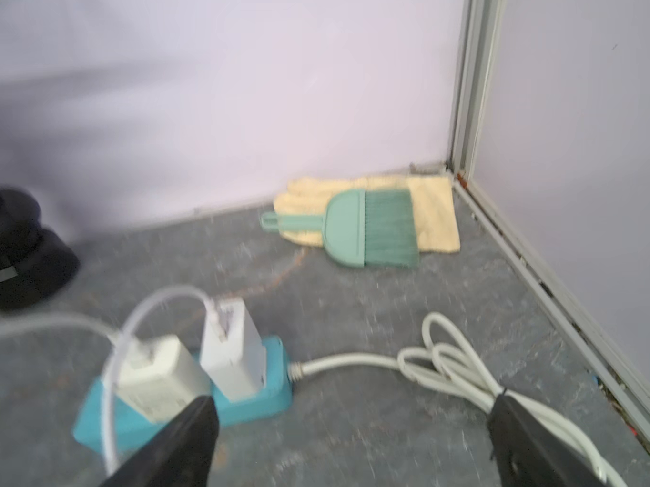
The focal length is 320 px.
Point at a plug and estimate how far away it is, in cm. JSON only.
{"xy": [231, 360], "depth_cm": 21.8}
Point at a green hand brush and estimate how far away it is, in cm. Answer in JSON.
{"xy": [365, 225], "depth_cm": 40.0}
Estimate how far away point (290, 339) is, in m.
0.316
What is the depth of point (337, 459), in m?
0.241
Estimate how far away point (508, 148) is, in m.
0.431
